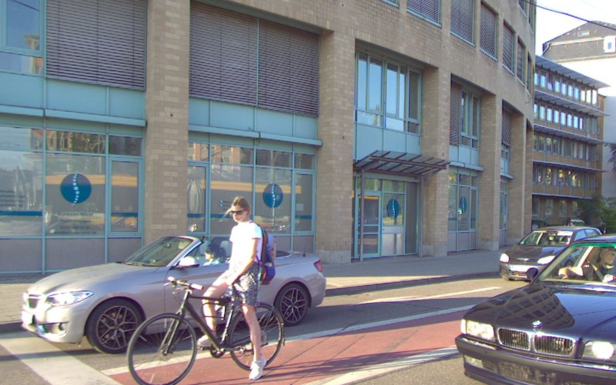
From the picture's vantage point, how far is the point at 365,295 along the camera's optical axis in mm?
11356

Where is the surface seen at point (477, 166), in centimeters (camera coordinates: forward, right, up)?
(2443, 761, 110)

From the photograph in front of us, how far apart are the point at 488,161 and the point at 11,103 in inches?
758

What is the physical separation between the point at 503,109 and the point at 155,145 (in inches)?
689

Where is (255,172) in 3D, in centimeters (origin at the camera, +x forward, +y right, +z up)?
(1558, -148, 55)

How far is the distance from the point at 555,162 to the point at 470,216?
36512mm

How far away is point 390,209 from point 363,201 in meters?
2.28

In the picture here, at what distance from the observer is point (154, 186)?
43.2 ft

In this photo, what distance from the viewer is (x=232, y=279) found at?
213 inches

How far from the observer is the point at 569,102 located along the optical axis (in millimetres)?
57429

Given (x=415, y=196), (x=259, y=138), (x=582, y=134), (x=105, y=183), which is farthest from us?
(x=582, y=134)

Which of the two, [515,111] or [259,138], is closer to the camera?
[259,138]

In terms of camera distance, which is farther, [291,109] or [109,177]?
[291,109]

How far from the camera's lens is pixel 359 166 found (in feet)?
58.0

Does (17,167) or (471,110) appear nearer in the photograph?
(17,167)

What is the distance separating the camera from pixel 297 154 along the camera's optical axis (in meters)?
18.2

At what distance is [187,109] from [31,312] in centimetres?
874

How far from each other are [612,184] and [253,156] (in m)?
59.8

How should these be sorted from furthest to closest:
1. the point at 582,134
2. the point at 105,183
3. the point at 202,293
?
the point at 582,134, the point at 105,183, the point at 202,293

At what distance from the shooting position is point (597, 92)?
62726 millimetres

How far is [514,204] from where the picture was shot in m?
29.2

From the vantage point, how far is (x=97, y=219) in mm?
13239

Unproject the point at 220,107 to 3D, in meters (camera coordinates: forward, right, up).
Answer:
(15.04, -2.37, 2.23)
